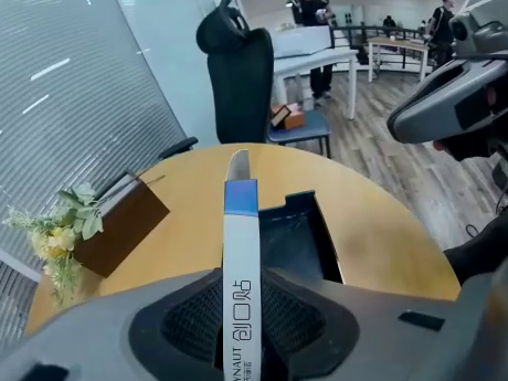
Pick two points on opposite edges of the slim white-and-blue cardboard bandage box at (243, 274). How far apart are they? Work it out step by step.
True size ~ 2.2 cm
Endpoints: (223, 274), (260, 274)
Size in pixels = 260 - 223 = 37 px
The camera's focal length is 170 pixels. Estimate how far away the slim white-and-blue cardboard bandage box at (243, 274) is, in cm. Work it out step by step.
Distance = focal length * true size / size in pixels = 170 * 2.2 / 37 = 10.1 cm
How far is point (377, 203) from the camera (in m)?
0.212
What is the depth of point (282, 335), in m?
0.069
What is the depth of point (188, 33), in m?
0.887
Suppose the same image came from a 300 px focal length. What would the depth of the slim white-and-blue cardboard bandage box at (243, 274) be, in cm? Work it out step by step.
Distance = focal length * true size / size in pixels = 300 * 2.2 / 37 = 17.8 cm
